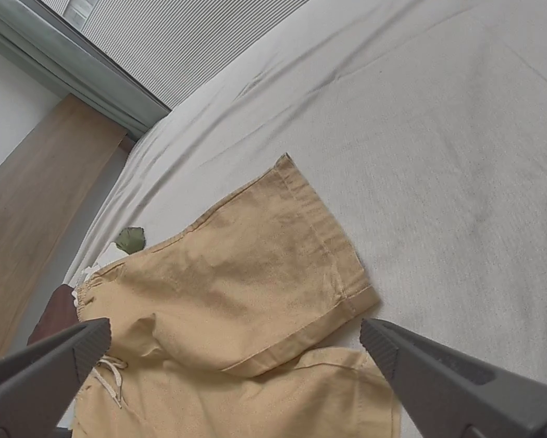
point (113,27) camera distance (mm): 941
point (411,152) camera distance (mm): 235
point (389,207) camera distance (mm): 225
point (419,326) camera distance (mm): 164
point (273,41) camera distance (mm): 721
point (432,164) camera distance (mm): 215
